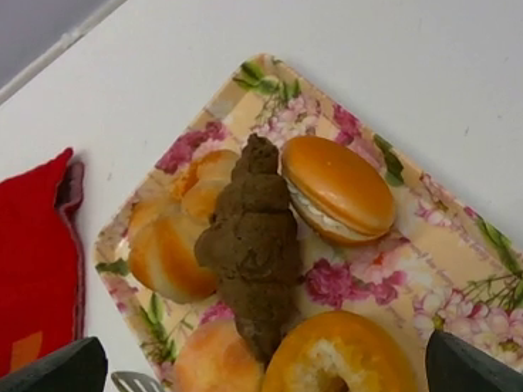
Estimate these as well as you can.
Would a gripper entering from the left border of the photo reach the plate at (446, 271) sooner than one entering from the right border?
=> no
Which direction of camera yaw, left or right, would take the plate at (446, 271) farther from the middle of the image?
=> left
